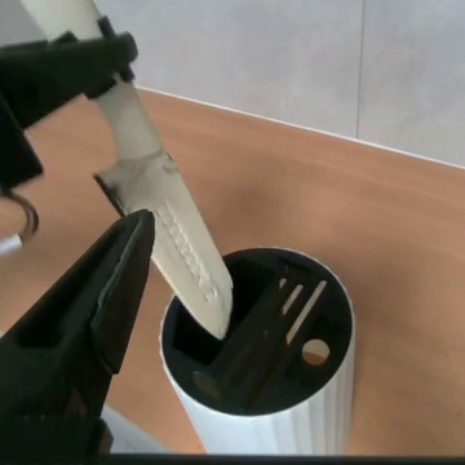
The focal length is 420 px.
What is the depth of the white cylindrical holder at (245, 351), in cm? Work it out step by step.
Actual span ≈ 14.4 cm
Edges: (162, 351), (354, 351)
Span in the image = 354 - 162 = 192 px
Distance = focal length × actual span / span in the image = 420 × 14.4 / 192 = 31.5 cm
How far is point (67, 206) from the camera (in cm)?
76.8
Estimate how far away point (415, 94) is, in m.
0.674
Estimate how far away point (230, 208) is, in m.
0.722
